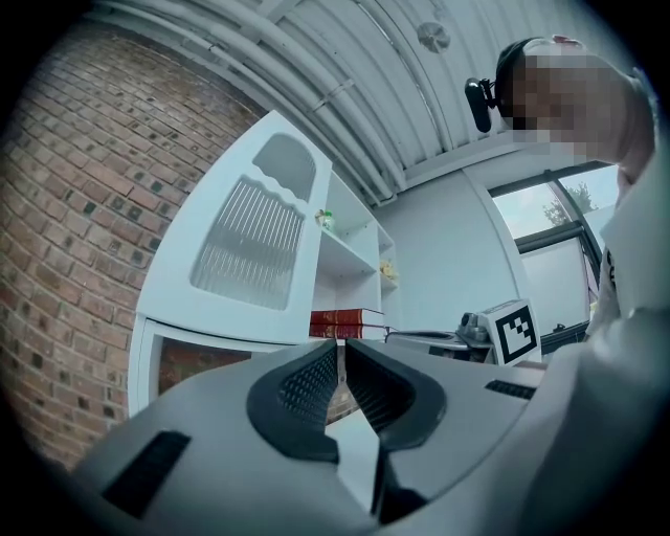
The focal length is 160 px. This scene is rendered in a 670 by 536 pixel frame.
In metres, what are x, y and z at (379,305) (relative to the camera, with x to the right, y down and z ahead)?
(0.192, 0.177, 0.666)

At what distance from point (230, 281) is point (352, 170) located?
1.324 metres

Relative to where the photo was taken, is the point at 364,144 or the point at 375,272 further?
the point at 364,144

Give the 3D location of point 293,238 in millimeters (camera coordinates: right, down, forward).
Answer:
(-98, -62, 362)

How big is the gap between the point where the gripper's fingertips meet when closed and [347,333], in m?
0.422

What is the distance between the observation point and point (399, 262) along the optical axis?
131.4 cm

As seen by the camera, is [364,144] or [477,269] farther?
[364,144]

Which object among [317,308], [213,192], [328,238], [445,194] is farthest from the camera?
[445,194]

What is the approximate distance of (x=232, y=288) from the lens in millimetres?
237

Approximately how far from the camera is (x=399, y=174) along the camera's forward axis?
3.903 ft

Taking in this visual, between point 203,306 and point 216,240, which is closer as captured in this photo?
point 203,306

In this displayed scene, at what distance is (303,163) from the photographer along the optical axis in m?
0.451

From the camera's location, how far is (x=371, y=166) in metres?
1.148

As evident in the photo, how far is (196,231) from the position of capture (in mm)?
199

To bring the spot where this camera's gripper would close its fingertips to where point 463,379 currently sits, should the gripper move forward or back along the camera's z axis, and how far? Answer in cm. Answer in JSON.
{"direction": "back", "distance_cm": 6.3}

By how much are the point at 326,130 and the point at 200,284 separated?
125.6 centimetres

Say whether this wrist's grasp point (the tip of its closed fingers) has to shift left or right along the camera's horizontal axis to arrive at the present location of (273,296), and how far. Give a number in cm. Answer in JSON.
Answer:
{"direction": "left", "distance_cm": 12.7}

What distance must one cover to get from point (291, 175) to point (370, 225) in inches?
22.21

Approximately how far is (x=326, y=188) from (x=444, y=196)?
4.350 ft

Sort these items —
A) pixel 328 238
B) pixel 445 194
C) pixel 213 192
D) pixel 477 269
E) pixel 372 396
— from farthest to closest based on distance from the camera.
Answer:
pixel 445 194 > pixel 477 269 > pixel 328 238 > pixel 213 192 > pixel 372 396

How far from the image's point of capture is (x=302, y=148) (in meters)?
0.469

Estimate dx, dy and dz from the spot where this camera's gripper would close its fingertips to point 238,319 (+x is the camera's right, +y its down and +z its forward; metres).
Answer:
(-0.166, 0.036, 0.116)

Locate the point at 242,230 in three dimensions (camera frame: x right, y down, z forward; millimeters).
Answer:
(-175, -64, 270)

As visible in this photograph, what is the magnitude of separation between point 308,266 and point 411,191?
1619mm

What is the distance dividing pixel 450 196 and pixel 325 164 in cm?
129.3

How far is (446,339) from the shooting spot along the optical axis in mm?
182

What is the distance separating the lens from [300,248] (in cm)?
36.6
